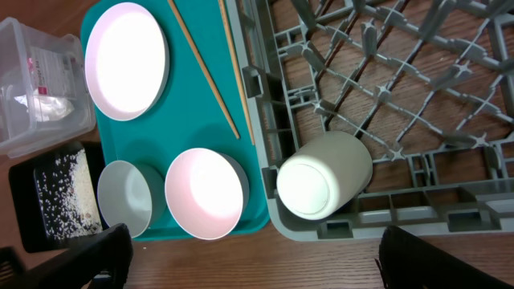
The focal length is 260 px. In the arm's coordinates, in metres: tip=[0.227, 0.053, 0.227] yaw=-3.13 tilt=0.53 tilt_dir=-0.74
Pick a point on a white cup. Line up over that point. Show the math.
White cup: at (325, 172)
Going straight down, the gripper lands at: (315, 177)
Offset right in the image ≈ 0.008 m
Offset up in the image ≈ 0.005 m
Image right, in the arm's axes = (cos(yaw), sin(yaw)) = (cos(-3.13), sin(-3.13)) = (-1.000, -0.012)
Image up, in the arm's axes = (-sin(yaw), cos(yaw)) = (0.012, -1.000)
Move = offset right * image right + offset up * image up = 0.008 * (-1.000, -0.012) + 0.005 * (0.012, -1.000) = (-0.008, -0.005) m
New position = tip + move = (0.227, 0.053) + (-0.008, -0.005) = (0.219, 0.048) m
Length of the move = sqrt((-0.008)^2 + (-0.005)^2) = 0.009 m
Lined up before the move (within 0.02 m)? 0.009 < 0.02, so yes
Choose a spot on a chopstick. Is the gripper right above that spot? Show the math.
Chopstick: at (222, 104)
Going straight down, the gripper lands at: (315, 177)
Offset right in the image ≈ -0.151 m
Offset up in the image ≈ 0.068 m
Image right, in the arm's axes = (cos(yaw), sin(yaw)) = (cos(-3.13), sin(-3.13)) = (-1.000, -0.012)
Image up, in the arm's axes = (-sin(yaw), cos(yaw)) = (0.012, -1.000)
Move = offset right * image right + offset up * image up = -0.151 * (-1.000, -0.012) + 0.068 * (0.012, -1.000) = (0.152, -0.066) m
New position = tip + move = (0.227, 0.053) + (0.152, -0.066) = (0.379, -0.013) m
Length of the move = sqrt(0.152^2 + (-0.066)^2) = 0.166 m
Lined up (within 0.02 m)? 0.166 >= 0.02, so no
